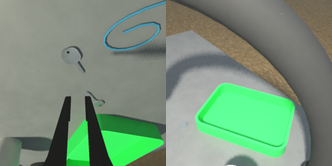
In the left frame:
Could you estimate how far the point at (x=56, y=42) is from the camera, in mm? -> 181 millimeters.
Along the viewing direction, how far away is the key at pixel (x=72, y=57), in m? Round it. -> 0.19 meters.
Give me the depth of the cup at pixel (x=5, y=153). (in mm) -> 318 millimeters.
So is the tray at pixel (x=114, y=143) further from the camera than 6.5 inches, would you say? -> Yes.
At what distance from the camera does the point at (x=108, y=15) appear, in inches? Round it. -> 6 inches.
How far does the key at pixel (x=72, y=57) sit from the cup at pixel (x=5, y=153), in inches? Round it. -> 11 inches.
